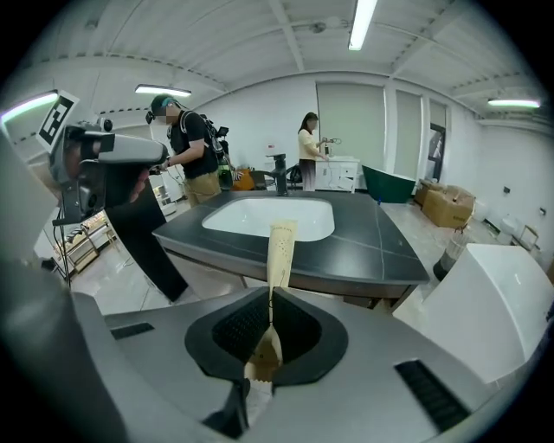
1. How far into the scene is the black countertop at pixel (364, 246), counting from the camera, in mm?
250 millimetres
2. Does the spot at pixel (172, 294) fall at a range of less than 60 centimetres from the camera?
nope
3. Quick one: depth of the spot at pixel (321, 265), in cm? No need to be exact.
22 centimetres
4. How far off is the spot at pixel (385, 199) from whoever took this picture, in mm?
2133 millimetres
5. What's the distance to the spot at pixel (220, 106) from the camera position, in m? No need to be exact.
2.63 metres
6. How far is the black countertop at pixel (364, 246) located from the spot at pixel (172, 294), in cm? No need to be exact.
133 centimetres
